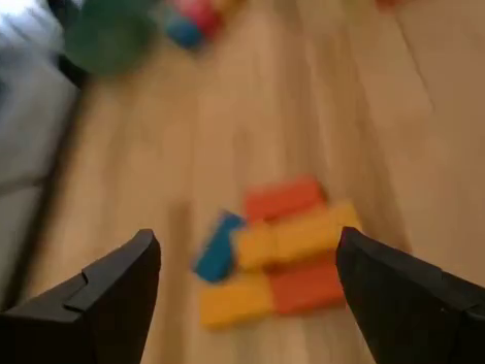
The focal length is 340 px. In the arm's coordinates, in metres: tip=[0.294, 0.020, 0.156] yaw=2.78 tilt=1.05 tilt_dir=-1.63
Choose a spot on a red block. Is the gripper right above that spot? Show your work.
Red block: at (306, 287)
Going straight down, the gripper lands at: (339, 338)
Error right in the picture ≈ -0.012 m
Error up in the picture ≈ 0.033 m
Picture right, in the arm's axes = (cos(yaw), sin(yaw)) = (cos(2.78), sin(2.78)) = (-0.935, 0.354)
Picture up, in the arm's axes = (-sin(yaw), cos(yaw)) = (-0.354, -0.935)
Move = error right · picture right + error up · picture up = -0.012 · (-0.935, 0.354) + 0.033 · (-0.354, -0.935) = (0.000, -0.035) m
Goal = tip + move = (0.294, 0.020) + (0.000, -0.035) = (0.294, -0.015) m
Length of the move = √(0.000² + (-0.035)²) = 0.035 m
Lined up (within 0.02 m)? 0.035 ≥ 0.02, so no
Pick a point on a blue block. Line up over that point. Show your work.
Blue block: at (215, 264)
Going straight down, the gripper lands at: (339, 338)
Error right in the picture ≈ -0.082 m
Error up in the picture ≈ 0.062 m
Picture right, in the arm's axes = (cos(yaw), sin(yaw)) = (cos(2.78), sin(2.78)) = (-0.935, 0.354)
Picture up, in the arm's axes = (-sin(yaw), cos(yaw)) = (-0.354, -0.935)
Move = error right · picture right + error up · picture up = -0.082 · (-0.935, 0.354) + 0.062 · (-0.354, -0.935) = (0.055, -0.087) m
Goal = tip + move = (0.294, 0.020) + (0.055, -0.087) = (0.349, -0.067) m
Length of the move = √(0.055² + (-0.087)²) = 0.103 m
Lined up before moving (within 0.02 m)? 0.103 ≥ 0.02, so no
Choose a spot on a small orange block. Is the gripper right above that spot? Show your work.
Small orange block: at (235, 302)
Going straight down, the gripper lands at: (339, 338)
Error right in the picture ≈ -0.067 m
Error up in the picture ≈ 0.029 m
Picture right, in the arm's axes = (cos(yaw), sin(yaw)) = (cos(2.78), sin(2.78)) = (-0.935, 0.354)
Picture up, in the arm's axes = (-sin(yaw), cos(yaw)) = (-0.354, -0.935)
Move = error right · picture right + error up · picture up = -0.067 · (-0.935, 0.354) + 0.029 · (-0.354, -0.935) = (0.052, -0.051) m
Goal = tip + move = (0.294, 0.020) + (0.052, -0.051) = (0.346, -0.031) m
Length of the move = √(0.052² + (-0.051)²) = 0.073 m
Lined up (within 0.02 m)? 0.073 ≥ 0.02, so no
